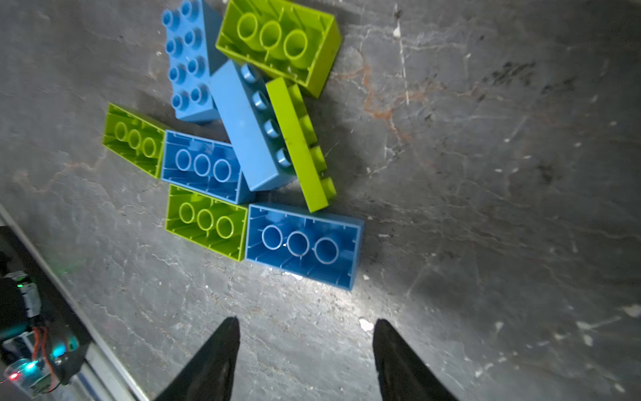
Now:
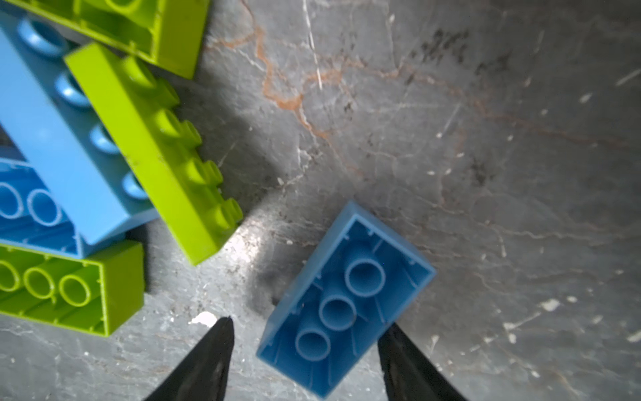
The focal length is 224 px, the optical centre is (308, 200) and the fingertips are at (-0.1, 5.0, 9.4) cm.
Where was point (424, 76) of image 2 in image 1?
[494, 95]
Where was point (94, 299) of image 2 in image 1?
[237, 235]
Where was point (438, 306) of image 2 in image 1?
[503, 292]
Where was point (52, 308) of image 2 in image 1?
[207, 239]
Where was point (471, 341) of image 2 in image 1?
[539, 334]
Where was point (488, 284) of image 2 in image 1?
[557, 277]
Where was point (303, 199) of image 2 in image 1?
[385, 184]
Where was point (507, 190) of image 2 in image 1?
[576, 190]
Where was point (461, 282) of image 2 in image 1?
[528, 271]
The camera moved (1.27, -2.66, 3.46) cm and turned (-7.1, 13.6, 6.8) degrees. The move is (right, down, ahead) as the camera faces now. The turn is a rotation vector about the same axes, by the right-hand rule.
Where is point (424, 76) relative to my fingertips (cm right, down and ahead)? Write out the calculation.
Same point in image 1: (494, 95)
Lens distortion: small, but non-square pixels can throw off triangulation
Estimated depth ~ 8.0 cm
Right of the camera ~ 4.2 cm
Down from the camera ~ -4.2 cm
Offset = (right, down, depth) - fingertips = (4.2, -4.2, 8.0) - (-0.1, 5.0, 9.4) = (4.3, -9.2, -1.4) cm
Is that point where the fingertips would close? no
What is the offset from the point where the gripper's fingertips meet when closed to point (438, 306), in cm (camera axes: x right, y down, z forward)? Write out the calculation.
Same point in image 1: (503, 292)
Lens distortion: small
Corrected for the turn = (503, 292) rotated by (7.1, -13.6, -6.8) degrees = (426, 233)
Shift in y = 233 - 306 = -73 px
Pixels from centre = 233 - 200 = 33 px
Depth = (focal length * move down - pixels from centre * move ahead) / shift = (224 * (-2.66) - 33 * 3.46) / (-73) = (-595.84 - 114.18) / (-73) = -710.02 / (-73) = 9.7 cm
Right of the camera ~ 5.7 cm
Down from the camera ~ 4.3 cm
Offset = (right, down, depth) - fingertips = (5.7, 4.3, 9.7) - (-0.1, 5.0, 9.4) = (5.8, -0.7, 0.3) cm
Is that point where the fingertips would close? no
